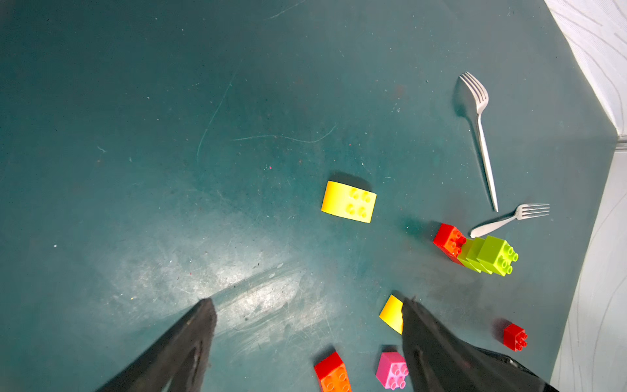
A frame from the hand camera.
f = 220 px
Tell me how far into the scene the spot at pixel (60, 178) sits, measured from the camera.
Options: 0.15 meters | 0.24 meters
0.15 meters
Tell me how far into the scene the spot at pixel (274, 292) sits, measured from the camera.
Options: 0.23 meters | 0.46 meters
0.23 meters
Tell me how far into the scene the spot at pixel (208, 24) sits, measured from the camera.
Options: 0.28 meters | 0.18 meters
0.18 meters
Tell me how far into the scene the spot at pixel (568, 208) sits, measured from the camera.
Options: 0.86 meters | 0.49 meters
0.49 meters
